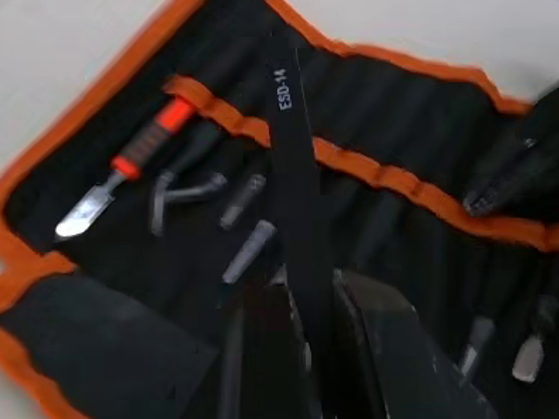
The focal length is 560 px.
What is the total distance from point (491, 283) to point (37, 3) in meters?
0.277

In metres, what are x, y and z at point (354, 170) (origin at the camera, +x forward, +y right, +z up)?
(0.215, 0.028, 0.015)

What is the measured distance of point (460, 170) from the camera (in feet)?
0.704

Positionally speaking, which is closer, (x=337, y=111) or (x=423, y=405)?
(x=423, y=405)

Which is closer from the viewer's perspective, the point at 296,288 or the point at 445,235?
the point at 296,288

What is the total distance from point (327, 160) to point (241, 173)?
34 millimetres

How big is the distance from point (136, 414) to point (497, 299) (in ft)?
0.385

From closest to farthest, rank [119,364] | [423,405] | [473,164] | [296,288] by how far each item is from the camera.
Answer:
[423,405]
[296,288]
[119,364]
[473,164]

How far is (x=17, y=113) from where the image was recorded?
0.804 ft

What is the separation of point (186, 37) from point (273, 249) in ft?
0.370

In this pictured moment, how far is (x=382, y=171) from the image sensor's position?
21.4cm

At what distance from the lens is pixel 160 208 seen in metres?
0.207

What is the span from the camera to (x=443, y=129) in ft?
0.745

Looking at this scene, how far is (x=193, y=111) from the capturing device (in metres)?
0.234

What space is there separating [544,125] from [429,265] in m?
0.062

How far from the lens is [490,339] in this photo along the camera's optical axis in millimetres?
172

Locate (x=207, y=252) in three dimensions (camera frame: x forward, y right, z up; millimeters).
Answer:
(194, -25, -15)

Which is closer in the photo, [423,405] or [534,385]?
[423,405]

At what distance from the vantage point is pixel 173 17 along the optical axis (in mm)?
252

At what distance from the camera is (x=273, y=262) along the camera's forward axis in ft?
0.635

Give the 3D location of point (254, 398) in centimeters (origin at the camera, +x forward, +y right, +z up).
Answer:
(6.3, -0.3, -2.1)

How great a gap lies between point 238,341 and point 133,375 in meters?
0.100

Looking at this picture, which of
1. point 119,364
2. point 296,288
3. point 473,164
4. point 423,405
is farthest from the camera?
point 473,164
